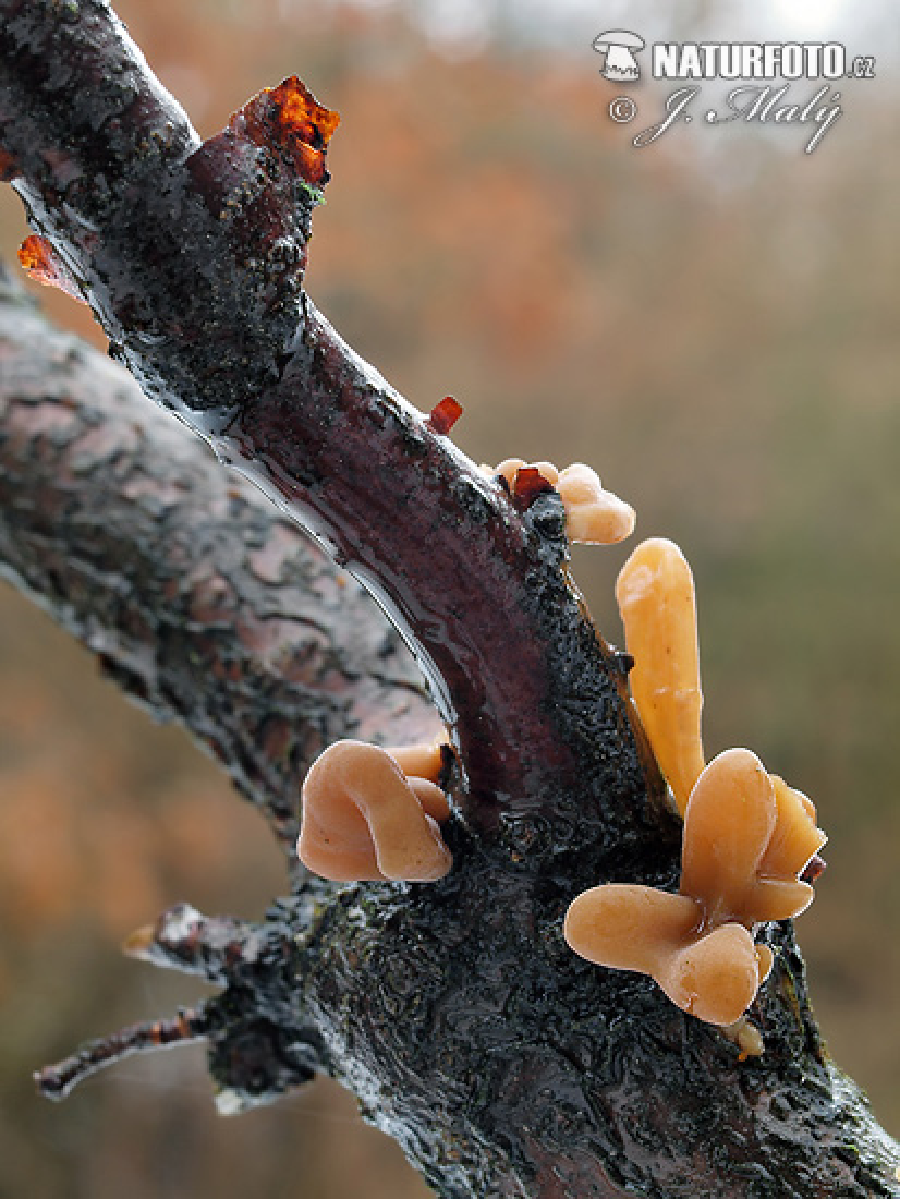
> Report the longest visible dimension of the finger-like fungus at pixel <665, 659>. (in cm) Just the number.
1.7
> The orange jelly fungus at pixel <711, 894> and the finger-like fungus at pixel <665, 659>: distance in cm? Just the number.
1.5
